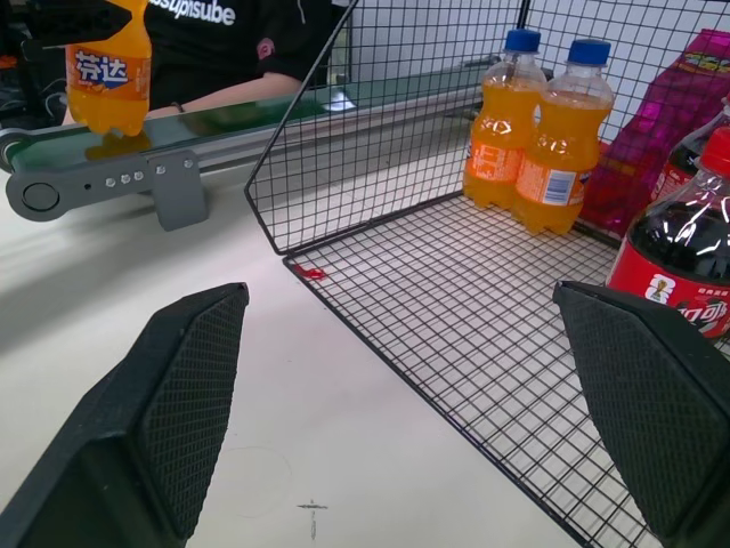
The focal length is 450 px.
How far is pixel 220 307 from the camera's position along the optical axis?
0.08 metres

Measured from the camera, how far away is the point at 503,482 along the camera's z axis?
0.23 m

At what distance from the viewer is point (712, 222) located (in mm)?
209

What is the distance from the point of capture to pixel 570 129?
1.206 feet

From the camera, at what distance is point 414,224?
1.414 feet

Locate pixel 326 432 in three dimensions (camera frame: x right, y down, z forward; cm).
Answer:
(-1.9, 8.7, 24.4)

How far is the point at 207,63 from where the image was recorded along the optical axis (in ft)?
2.74

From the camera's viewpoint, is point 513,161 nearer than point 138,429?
No

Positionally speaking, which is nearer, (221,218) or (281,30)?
(221,218)

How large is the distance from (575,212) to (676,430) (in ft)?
1.23

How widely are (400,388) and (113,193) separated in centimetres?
27.4

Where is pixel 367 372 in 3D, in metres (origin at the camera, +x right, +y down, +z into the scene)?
(0.004, 0.062, 0.280)

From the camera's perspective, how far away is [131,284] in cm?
34.2

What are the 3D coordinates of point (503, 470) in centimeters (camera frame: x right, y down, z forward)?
(7.3, 10.2, 23.0)

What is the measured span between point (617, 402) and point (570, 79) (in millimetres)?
355

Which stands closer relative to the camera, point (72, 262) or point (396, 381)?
point (396, 381)

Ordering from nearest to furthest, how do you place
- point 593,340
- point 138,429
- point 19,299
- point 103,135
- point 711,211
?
point 138,429 < point 593,340 < point 711,211 < point 19,299 < point 103,135

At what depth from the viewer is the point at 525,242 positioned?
40.9cm

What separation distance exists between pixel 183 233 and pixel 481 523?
0.33 metres

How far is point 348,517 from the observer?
20.8cm

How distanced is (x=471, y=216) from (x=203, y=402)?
402 mm

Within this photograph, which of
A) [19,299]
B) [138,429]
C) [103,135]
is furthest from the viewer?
[103,135]

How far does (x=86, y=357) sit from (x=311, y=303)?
15.0 centimetres
